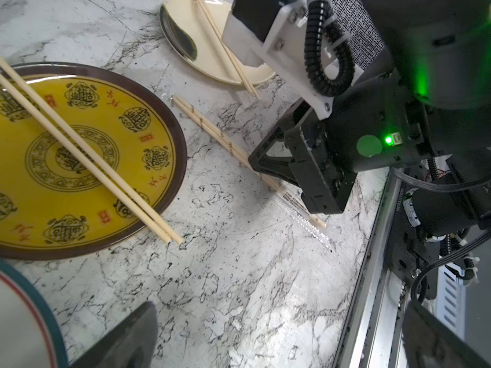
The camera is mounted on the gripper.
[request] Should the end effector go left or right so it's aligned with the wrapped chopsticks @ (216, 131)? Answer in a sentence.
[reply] The lateral correction needed for the wrapped chopsticks @ (216, 131) is to the left.
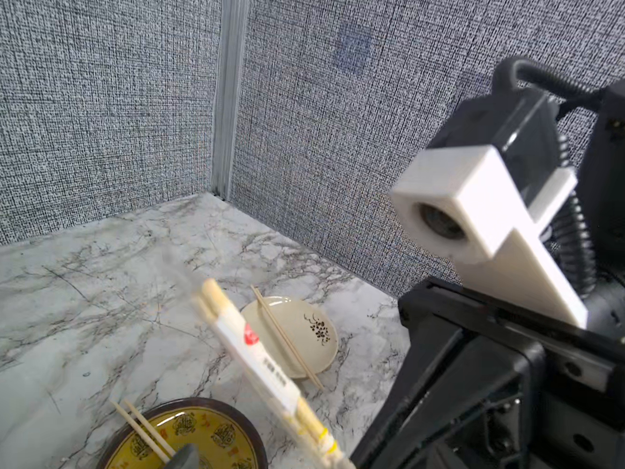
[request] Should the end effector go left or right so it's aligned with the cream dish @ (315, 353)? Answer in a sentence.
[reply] The lateral correction needed for the cream dish @ (315, 353) is to the right.
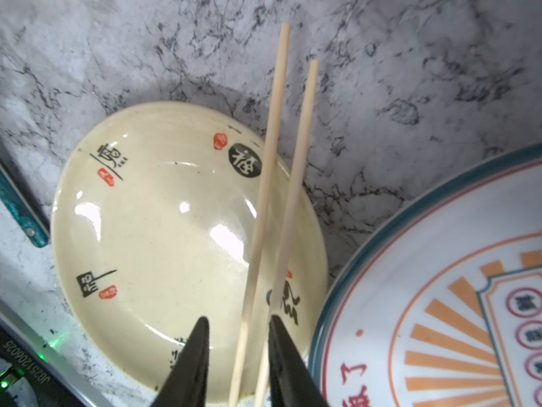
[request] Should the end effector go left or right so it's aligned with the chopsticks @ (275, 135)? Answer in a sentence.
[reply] The lateral correction needed for the chopsticks @ (275, 135) is to the right.
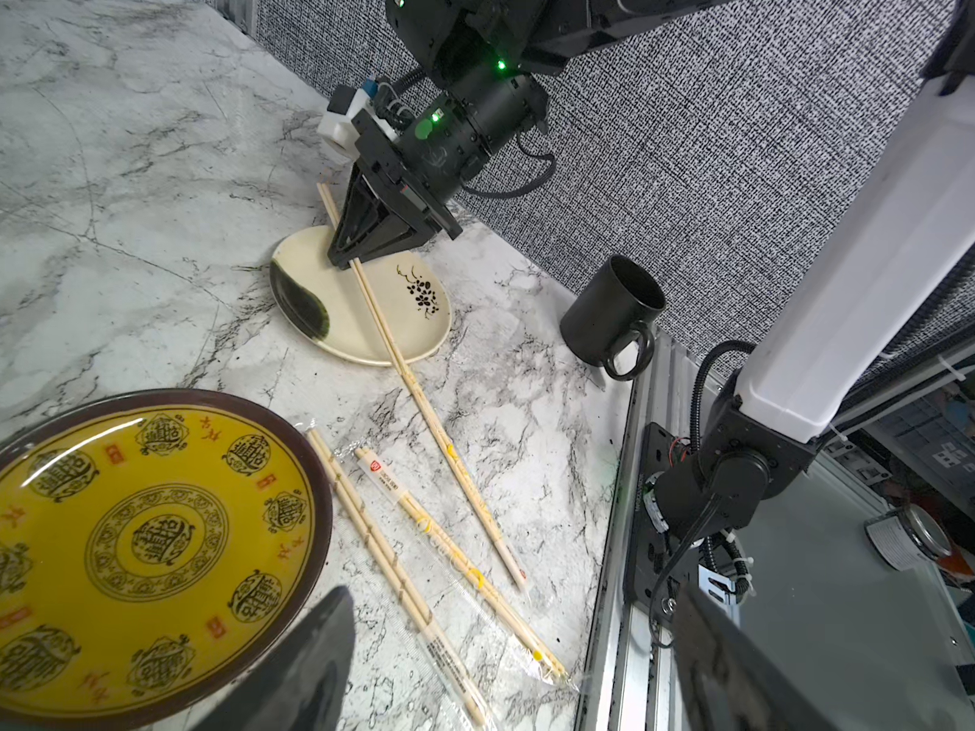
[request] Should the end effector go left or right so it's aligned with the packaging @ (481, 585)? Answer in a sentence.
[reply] The lateral correction needed for the packaging @ (481, 585) is to the left.
